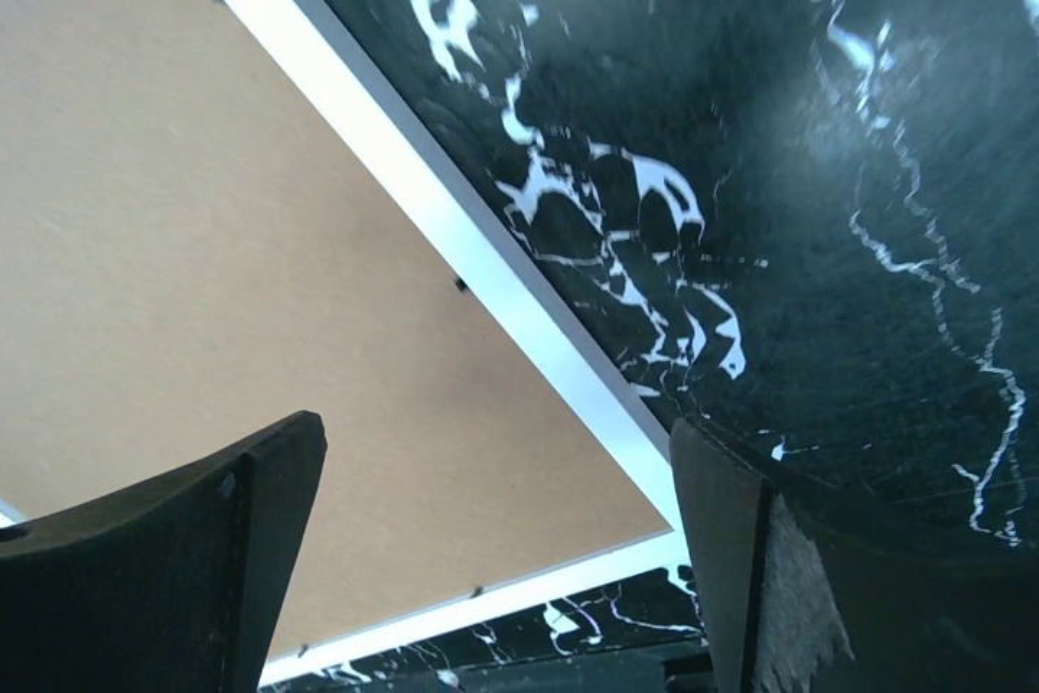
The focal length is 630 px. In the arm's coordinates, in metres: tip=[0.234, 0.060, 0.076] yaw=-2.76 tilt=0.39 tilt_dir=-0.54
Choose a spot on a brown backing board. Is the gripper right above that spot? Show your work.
Brown backing board: at (182, 285)
Spot straight below the gripper: (538, 323)
Offset right in the picture ≈ -0.128 m
Offset up in the picture ≈ -0.002 m
Picture right, in the arm's axes = (cos(yaw), sin(yaw)) = (cos(-2.76), sin(-2.76)) = (-0.928, -0.372)
Picture up, in the arm's axes = (-sin(yaw), cos(yaw)) = (0.372, -0.928)
Move = offset right · picture right + offset up · picture up = -0.128 · (-0.928, -0.372) + (-0.002) · (0.372, -0.928) = (0.118, 0.049) m
Target = tip + move = (0.234, 0.060) + (0.118, 0.049) = (0.352, 0.109) m
Distance to move = √(0.118² + 0.049²) = 0.128 m
Lined up (within 0.02 m)? 0.128 ≥ 0.02, so no
